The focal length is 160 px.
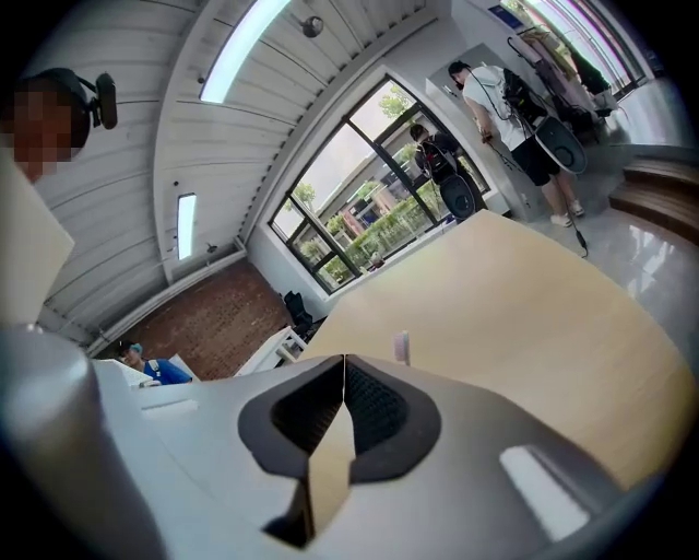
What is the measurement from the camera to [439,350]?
26.2 cm

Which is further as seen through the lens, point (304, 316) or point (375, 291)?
point (304, 316)

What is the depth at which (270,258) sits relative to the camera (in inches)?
135.54

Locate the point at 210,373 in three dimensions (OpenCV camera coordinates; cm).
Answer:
(-244.0, 169.8, 216.1)

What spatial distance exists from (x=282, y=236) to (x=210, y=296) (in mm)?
1941

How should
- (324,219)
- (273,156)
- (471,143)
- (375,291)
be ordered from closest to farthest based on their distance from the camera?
(375,291) < (471,143) < (273,156) < (324,219)

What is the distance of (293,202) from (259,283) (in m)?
2.07

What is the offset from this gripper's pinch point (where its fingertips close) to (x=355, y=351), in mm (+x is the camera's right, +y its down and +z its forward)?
(26, 164, 352)

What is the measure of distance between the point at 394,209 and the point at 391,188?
310 millimetres

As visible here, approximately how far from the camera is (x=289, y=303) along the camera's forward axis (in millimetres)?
3197

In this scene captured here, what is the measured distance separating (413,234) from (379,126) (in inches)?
64.94

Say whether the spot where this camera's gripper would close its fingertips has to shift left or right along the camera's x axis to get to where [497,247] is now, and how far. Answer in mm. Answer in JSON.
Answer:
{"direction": "right", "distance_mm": 394}

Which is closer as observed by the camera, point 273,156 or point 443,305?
point 443,305

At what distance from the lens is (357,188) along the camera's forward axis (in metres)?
2.39

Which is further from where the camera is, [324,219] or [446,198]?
[324,219]

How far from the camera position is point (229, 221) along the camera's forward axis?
260.6 cm

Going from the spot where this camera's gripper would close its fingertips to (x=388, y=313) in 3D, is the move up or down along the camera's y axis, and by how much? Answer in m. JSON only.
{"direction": "down", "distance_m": 0.063}

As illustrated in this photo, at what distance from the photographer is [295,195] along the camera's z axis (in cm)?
278.9

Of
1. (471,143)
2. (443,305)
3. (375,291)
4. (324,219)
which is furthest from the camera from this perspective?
(324,219)

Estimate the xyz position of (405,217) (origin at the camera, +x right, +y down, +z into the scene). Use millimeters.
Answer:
(850, -897, 2322)

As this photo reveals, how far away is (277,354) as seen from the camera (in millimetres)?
3195

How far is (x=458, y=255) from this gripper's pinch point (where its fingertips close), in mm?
524

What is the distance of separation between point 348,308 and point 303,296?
2.99m

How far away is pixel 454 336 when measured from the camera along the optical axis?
261 mm

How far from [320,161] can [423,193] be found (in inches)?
65.81

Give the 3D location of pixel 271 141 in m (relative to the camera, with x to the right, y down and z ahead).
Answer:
(-1.059, -1.854, 1.769)

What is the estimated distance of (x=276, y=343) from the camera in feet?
5.02
